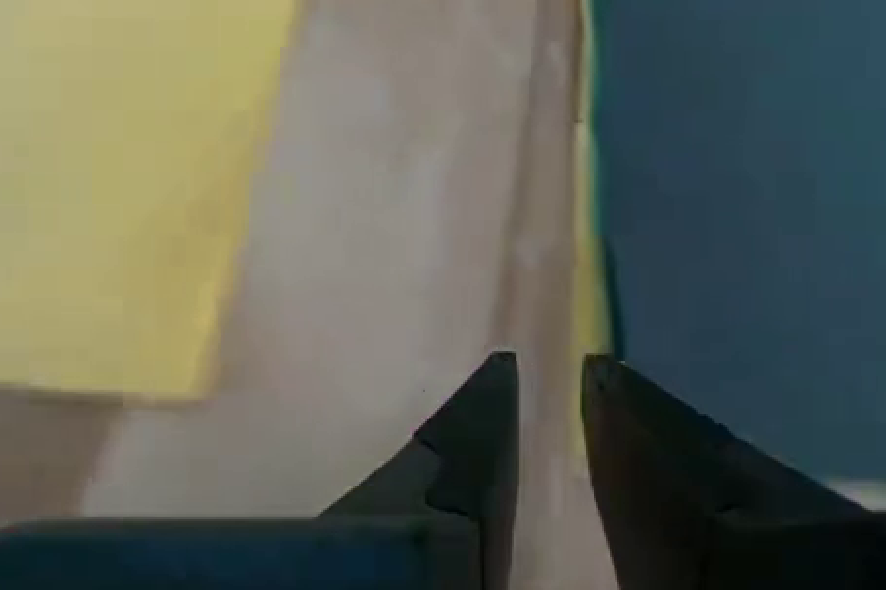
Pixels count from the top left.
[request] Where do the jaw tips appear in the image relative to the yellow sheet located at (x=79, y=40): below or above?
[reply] below
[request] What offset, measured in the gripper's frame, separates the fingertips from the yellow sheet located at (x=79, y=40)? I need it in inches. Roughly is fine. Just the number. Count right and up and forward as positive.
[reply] -4, 2, 1
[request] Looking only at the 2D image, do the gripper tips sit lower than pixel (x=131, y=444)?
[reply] no
